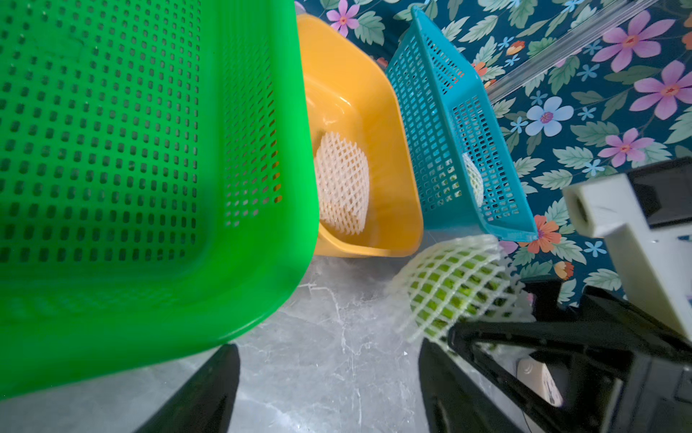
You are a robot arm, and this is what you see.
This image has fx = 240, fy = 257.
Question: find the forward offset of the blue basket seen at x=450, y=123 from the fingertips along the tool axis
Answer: Approximately 26.6 centimetres.

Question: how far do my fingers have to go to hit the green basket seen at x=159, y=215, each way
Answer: Travel 12.3 centimetres left, 1.2 centimetres up and 9.1 centimetres forward.

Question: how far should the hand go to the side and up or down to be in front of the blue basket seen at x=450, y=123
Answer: 15.0 centimetres right and 4.9 centimetres up.

